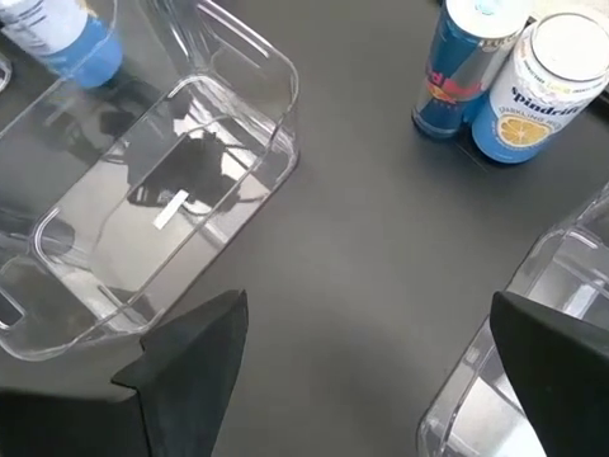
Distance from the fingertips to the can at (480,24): 219 millimetres.
